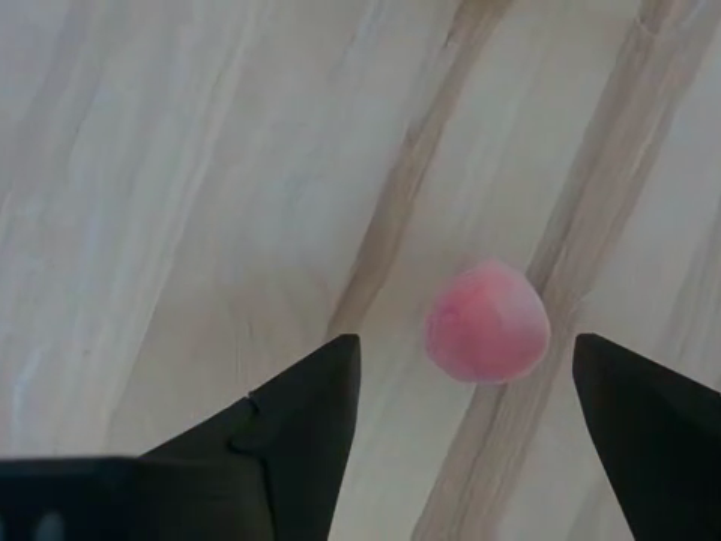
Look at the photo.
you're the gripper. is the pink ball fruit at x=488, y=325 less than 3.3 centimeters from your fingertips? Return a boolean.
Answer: True
